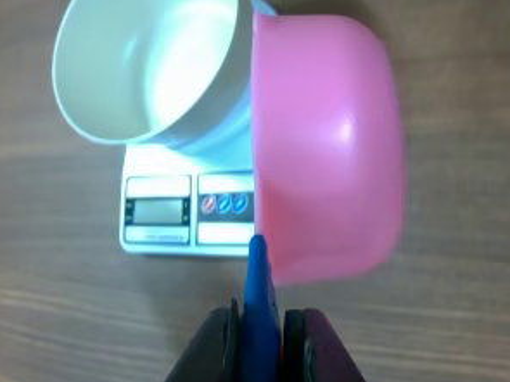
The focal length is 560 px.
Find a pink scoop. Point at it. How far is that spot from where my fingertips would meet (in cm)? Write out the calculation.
Where the fingertips would meet: at (267, 336), depth ≈ 9.5 cm
Pink scoop: at (327, 116), depth ≈ 11.6 cm
Ahead = object depth − fingertip depth = 11.6 − 9.5 = 2.1 cm
Right of the fingertips ≈ 1.2 cm
Down from the fingertips ≈ -3.8 cm
Total distance = √(ahead² + right² + down²) = √(2.1² + 1.2² + (-3.8)²) = 4.5 cm
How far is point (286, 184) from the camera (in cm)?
11.4
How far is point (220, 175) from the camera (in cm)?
43.2
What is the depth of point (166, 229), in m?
0.45
